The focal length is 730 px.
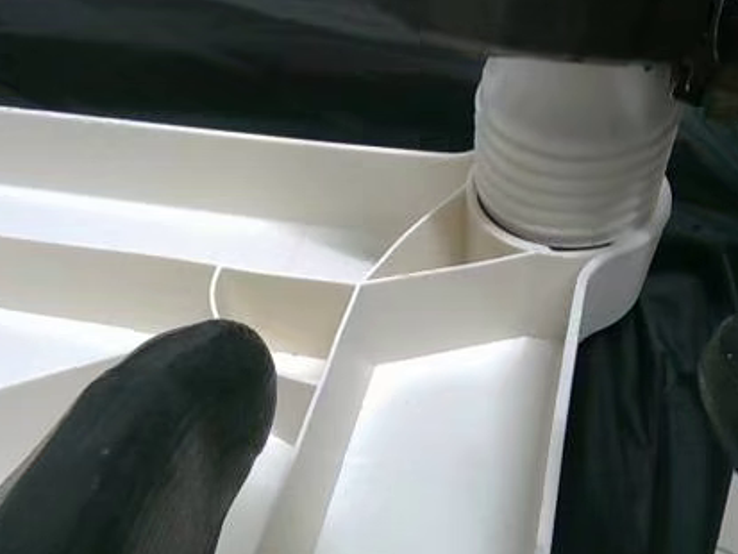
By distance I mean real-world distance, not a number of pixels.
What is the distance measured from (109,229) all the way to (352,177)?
8.2 cm

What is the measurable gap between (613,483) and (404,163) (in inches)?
4.16

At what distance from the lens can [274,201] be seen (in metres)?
0.236

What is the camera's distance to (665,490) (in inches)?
6.78

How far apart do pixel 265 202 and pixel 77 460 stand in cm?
17.7

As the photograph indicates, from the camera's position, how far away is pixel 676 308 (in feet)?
0.694

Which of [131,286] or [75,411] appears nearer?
[75,411]

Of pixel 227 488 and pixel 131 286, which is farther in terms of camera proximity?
pixel 131 286

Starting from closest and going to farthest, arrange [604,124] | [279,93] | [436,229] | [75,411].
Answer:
1. [75,411]
2. [604,124]
3. [436,229]
4. [279,93]

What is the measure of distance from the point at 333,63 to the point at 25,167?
118mm

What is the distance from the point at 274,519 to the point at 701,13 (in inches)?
4.94

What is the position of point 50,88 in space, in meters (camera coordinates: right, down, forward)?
(-0.120, -0.071, 0.286)

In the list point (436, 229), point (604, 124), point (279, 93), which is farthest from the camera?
point (279, 93)

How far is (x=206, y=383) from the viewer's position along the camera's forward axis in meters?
0.082

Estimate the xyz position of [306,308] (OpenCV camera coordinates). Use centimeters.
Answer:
(-1.6, 0.8, 19.1)

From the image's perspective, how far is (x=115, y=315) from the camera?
0.702 ft

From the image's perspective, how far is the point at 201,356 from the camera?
8.6 centimetres

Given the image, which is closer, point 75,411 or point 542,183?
point 75,411

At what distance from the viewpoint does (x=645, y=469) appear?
6.94 inches

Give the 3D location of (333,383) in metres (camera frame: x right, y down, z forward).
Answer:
(-0.009, 0.026, 0.175)

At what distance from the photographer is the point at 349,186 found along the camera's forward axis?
0.224 meters

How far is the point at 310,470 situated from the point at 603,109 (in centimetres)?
10.5

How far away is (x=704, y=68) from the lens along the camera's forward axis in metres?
0.127
